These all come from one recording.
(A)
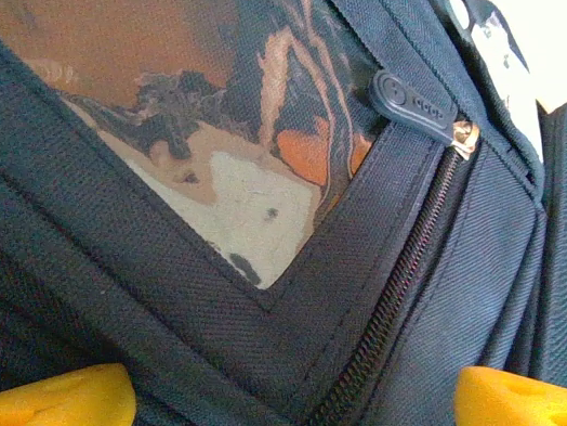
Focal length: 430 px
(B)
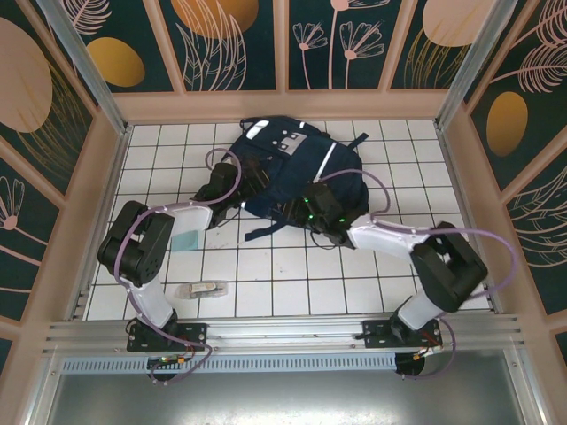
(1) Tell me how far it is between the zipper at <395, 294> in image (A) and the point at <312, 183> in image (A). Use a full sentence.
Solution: In the real scene, the zipper at <395, 294> in image (A) and the point at <312, 183> in image (A) are separated by 4.3 centimeters, point to point.
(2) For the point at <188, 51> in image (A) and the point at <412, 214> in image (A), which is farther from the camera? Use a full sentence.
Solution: Of the point at <188, 51> in image (A) and the point at <412, 214> in image (A), the one sitting further away is the point at <412, 214> in image (A).
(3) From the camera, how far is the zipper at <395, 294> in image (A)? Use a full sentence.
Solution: The zipper at <395, 294> in image (A) appears at a camera distance of 13.3 centimeters.
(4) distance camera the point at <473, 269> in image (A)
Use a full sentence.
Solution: The point at <473, 269> in image (A) appears at a camera distance of 14.9 centimeters.
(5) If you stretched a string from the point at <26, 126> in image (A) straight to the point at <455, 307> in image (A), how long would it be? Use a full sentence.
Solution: The segment joining the point at <26, 126> in image (A) and the point at <455, 307> in image (A) has a length of 13.1 centimeters.
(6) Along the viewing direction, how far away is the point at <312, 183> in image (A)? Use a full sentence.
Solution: The point at <312, 183> in image (A) appears at a camera distance of 12.7 centimeters.
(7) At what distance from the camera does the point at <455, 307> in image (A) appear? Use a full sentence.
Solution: The point at <455, 307> in image (A) is at a depth of 14.0 centimeters.
